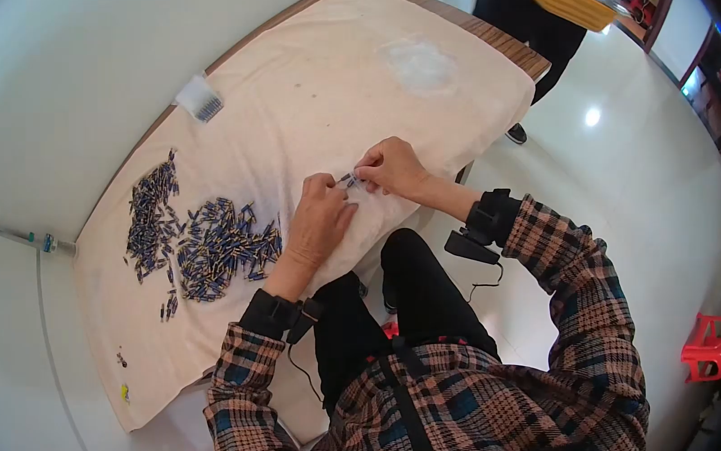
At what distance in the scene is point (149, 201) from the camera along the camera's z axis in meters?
0.509

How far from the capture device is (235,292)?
418 millimetres

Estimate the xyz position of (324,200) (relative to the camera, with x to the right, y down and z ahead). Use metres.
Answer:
(-0.046, -0.031, 0.353)

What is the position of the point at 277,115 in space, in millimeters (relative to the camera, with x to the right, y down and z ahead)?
(-160, -217, 494)

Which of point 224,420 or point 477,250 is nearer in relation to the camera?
point 224,420

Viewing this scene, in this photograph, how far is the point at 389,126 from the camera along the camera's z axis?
1.434 feet

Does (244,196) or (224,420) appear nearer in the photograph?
(224,420)

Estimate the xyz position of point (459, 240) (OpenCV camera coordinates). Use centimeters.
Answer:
(12.5, 1.8, 33.5)

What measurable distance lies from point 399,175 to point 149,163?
0.656 m

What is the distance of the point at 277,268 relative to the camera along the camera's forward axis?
0.359 metres

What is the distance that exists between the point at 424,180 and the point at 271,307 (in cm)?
24.6

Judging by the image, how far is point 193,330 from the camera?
0.408 m

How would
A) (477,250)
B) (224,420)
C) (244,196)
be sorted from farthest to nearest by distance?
(244,196), (477,250), (224,420)

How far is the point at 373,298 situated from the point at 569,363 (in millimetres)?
956

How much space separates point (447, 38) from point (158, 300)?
2.693ft

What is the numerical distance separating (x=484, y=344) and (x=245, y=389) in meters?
0.492

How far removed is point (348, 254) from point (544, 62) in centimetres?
58.4

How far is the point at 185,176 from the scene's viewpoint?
20.21 inches

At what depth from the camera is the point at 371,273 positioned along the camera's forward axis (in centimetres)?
113.6

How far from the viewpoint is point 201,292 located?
42.6cm

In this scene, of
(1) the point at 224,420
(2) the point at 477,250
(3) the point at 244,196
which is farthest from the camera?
(3) the point at 244,196

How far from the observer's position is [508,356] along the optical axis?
0.988m
